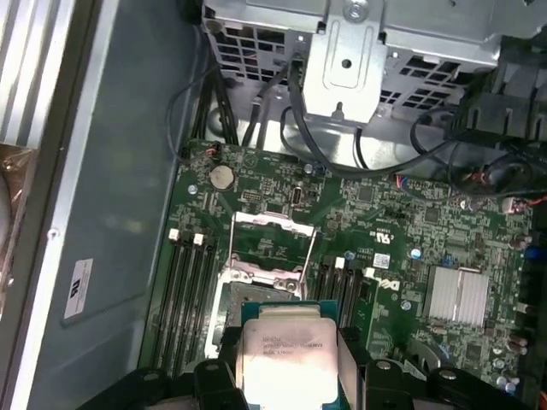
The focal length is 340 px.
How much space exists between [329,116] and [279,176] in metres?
0.090

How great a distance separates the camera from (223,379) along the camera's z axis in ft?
0.327

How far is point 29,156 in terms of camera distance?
0.312 m

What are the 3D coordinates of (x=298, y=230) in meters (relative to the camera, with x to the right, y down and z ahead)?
(0.019, 0.015, 0.242)

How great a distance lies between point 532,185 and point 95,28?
1.054ft

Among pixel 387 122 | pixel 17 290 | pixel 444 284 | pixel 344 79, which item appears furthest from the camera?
pixel 387 122

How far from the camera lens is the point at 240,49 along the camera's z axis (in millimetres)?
255

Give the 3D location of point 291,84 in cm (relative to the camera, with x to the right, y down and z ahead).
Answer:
(1.4, -8.3, 22.5)

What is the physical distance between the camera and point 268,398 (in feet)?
0.509

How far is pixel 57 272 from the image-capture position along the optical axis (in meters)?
0.141

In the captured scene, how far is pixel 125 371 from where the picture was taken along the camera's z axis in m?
0.273

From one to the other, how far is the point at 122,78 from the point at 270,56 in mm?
125

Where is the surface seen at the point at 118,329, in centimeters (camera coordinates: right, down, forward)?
(-10.8, 8.5, 23.9)

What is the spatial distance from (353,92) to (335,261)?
0.128 meters

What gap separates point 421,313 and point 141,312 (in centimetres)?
23.1

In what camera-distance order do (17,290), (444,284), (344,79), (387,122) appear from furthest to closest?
(387,122)
(444,284)
(344,79)
(17,290)

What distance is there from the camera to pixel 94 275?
192 millimetres

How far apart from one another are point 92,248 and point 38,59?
25.9cm

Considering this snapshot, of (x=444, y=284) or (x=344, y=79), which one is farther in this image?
(x=444, y=284)

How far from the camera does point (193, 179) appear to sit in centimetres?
29.2

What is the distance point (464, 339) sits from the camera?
278 mm

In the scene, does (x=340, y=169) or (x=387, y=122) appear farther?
(x=387, y=122)

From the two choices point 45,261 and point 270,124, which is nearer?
point 45,261
